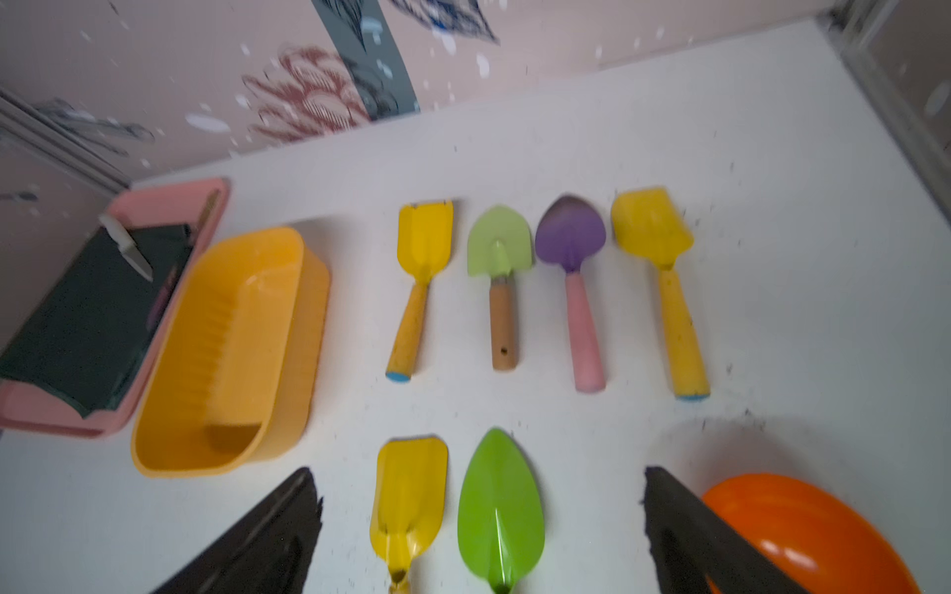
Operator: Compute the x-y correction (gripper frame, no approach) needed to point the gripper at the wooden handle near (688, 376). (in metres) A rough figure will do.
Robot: 0.17 m right, 0.08 m down
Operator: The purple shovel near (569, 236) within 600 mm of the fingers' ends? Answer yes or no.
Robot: yes
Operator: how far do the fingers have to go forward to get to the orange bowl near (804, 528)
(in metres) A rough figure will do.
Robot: 0.06 m
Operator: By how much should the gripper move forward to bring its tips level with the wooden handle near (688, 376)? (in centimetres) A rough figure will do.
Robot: 15 cm
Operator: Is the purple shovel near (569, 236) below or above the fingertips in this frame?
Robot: above
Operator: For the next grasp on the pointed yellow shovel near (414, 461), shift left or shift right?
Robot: left
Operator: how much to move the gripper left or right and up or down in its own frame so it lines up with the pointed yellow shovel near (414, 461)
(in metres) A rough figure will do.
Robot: 0.06 m left, 0.17 m down
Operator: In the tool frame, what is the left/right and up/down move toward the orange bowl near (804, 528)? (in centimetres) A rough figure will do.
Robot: 20 cm right, 12 cm down
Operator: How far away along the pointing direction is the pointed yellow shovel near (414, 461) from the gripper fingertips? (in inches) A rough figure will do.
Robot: 6 in
